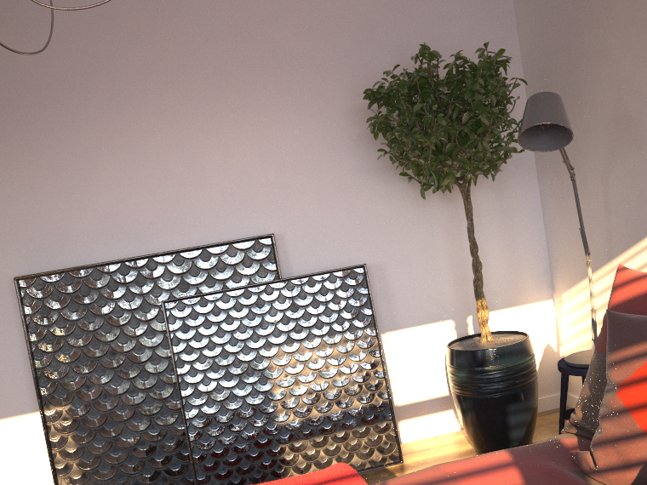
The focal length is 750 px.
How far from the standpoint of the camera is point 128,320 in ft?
12.1

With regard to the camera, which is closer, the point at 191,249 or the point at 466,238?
the point at 191,249

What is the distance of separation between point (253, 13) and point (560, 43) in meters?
1.52

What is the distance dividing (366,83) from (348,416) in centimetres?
171

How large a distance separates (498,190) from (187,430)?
206cm

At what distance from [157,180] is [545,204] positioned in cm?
206

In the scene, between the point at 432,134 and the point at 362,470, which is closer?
the point at 432,134

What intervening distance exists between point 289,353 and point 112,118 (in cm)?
144

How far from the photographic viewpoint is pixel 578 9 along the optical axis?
3464mm

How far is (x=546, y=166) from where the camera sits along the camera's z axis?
158 inches

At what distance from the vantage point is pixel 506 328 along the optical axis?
13.5 feet

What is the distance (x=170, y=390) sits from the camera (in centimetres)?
371

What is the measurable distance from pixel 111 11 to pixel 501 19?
6.61 ft

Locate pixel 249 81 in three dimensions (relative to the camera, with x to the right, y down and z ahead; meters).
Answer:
(-0.37, -0.81, 3.87)

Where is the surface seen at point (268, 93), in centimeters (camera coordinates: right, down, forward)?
(-28, -76, 388)

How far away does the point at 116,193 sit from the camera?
3767mm

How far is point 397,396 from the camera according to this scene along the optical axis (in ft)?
13.2

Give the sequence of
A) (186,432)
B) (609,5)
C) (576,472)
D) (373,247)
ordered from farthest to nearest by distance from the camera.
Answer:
(373,247) > (186,432) > (609,5) > (576,472)

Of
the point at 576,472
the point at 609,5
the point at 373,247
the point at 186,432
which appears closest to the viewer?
the point at 576,472

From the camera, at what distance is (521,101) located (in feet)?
13.5

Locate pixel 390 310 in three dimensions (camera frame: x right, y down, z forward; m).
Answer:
(0.36, 0.36, 4.01)

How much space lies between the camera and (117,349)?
12.1 ft

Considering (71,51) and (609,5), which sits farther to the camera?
(71,51)
